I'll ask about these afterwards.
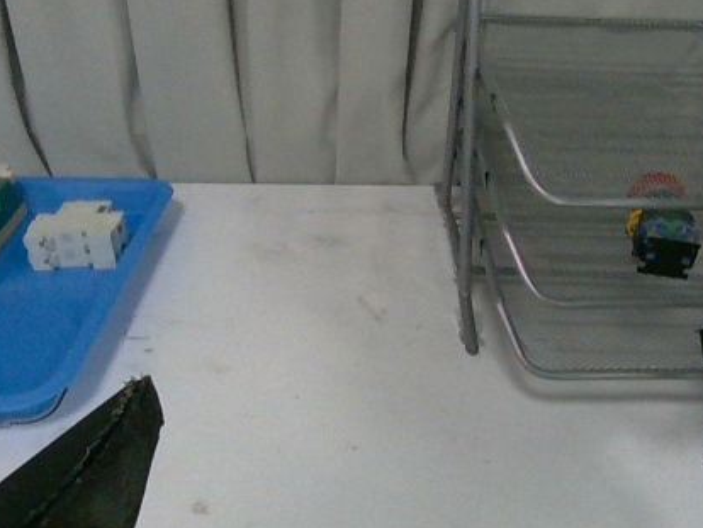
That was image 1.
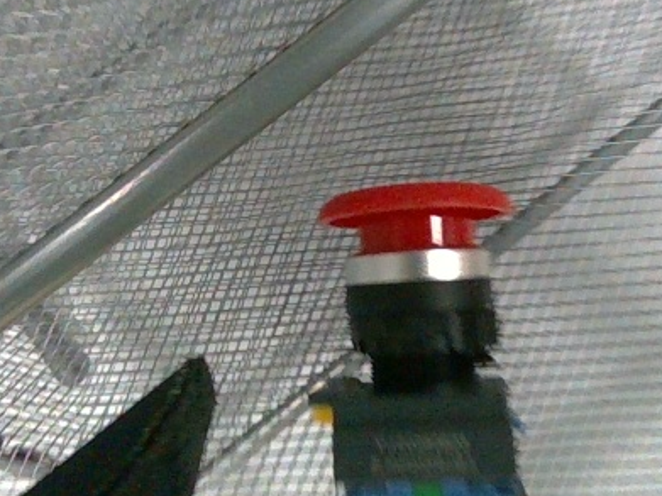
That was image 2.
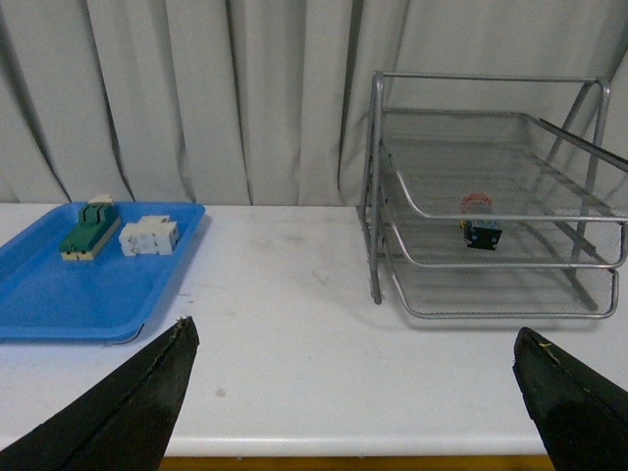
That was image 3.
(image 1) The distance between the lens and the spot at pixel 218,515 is 0.384m.
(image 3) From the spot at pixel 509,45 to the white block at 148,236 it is 0.613m.
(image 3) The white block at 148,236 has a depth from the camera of 0.585m.
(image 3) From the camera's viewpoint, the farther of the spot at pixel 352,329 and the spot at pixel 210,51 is the spot at pixel 210,51.
